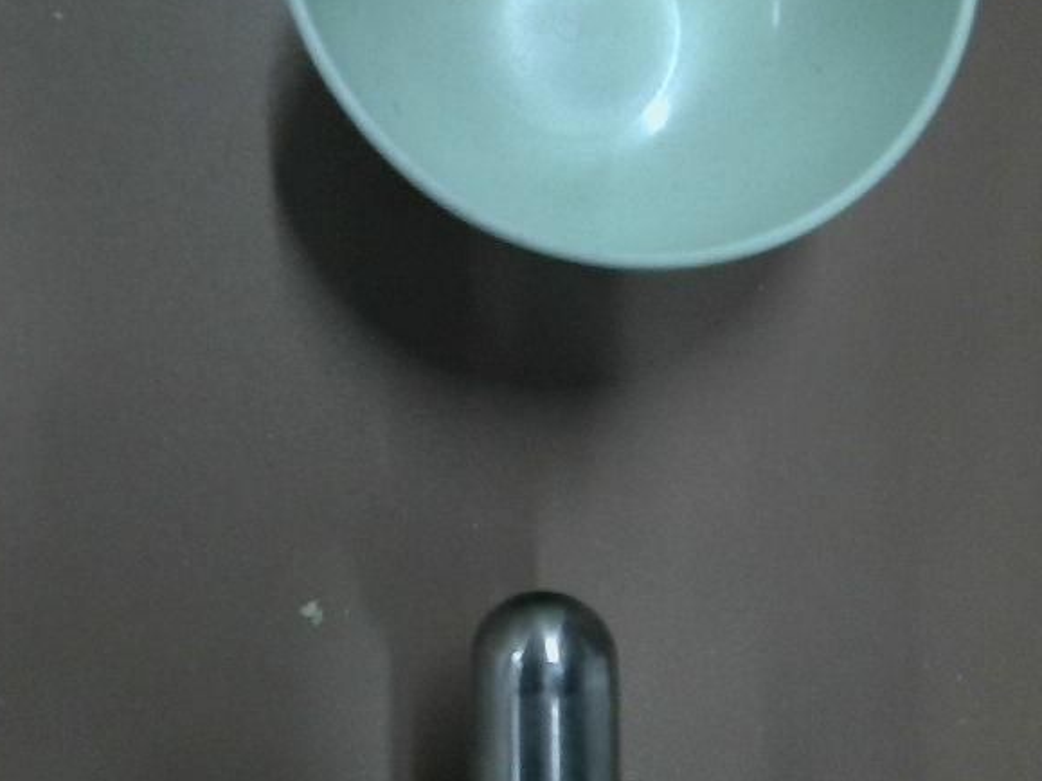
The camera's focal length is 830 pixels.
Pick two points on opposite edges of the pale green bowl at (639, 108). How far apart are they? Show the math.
Actual size ≈ 11.2 cm
Opposite edges: (344, 107), (936, 107)
Size in the image = 936 − 344 = 592 px
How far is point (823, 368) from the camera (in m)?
0.214
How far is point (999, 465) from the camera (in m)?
0.221
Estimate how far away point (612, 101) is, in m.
0.201
